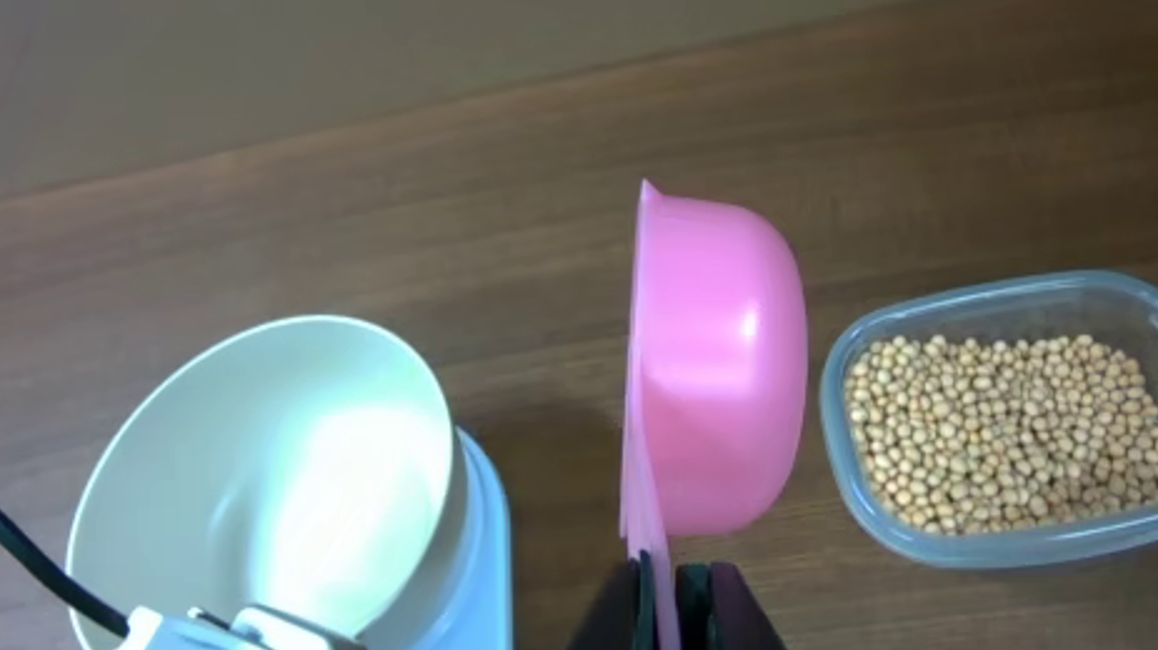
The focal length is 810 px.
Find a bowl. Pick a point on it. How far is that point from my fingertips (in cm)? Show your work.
Where the fingertips would meet: at (675, 601), depth ≈ 9.5 cm
Bowl: at (1099, 303), depth ≈ 36.6 cm
Forward = object depth - fingertip depth = 36.6 - 9.5 = 27.1 cm
Right of the fingertips ≈ 19.2 cm
Down from the fingertips ≈ -3.5 cm
Total distance = √(forward² + right² + down²) = √(27.1² + 19.2² + (-3.5)²) = 33.4 cm
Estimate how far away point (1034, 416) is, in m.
0.364
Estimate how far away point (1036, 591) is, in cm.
36.4
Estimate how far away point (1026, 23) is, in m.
0.556
